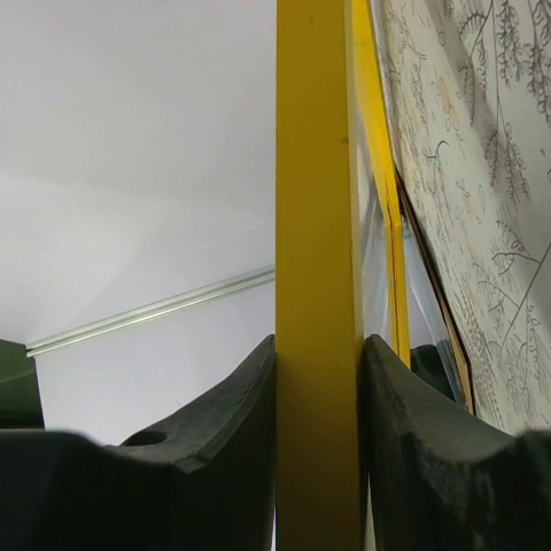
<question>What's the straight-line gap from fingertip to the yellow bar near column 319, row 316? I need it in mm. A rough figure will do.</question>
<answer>approximately 36 millimeters</answer>
